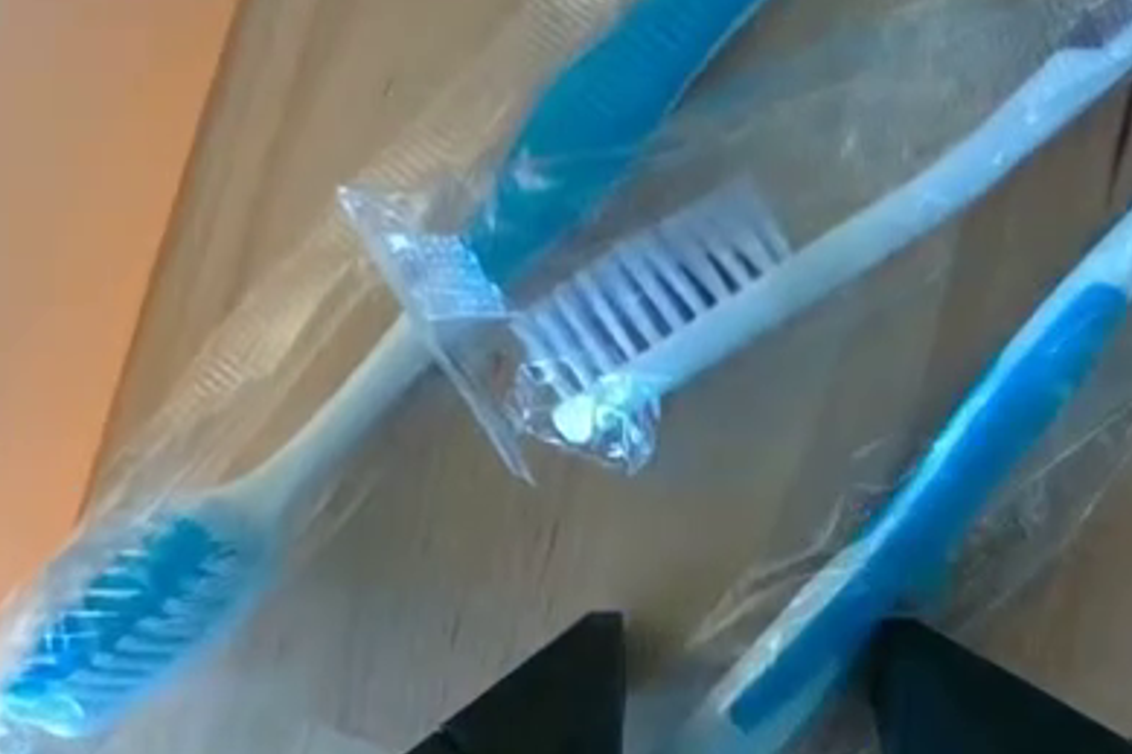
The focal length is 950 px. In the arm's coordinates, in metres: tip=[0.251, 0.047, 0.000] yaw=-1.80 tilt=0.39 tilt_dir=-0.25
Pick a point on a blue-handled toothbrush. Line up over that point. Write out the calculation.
Blue-handled toothbrush: at (1008, 417)
Going straight down, the gripper lands at: (753, 676)
Offset right in the picture ≈ 0.026 m
Offset up in the picture ≈ 0.029 m
Picture right, in the arm's axes = (cos(yaw), sin(yaw)) = (cos(-1.80), sin(-1.80)) = (-0.227, -0.974)
Picture up, in the arm's axes = (-sin(yaw), cos(yaw)) = (0.974, -0.227)
Move = offset right · picture right + offset up · picture up = 0.026 · (-0.227, -0.974) + 0.029 · (0.974, -0.227) = (0.022, -0.032) m
Goal = tip + move = (0.251, 0.047) + (0.022, -0.032) = (0.273, 0.015) m
Distance to move = √(0.022² + (-0.032)²) = 0.039 m
Lined up already (within 0.02 m)? 0.039 ≥ 0.02, so no
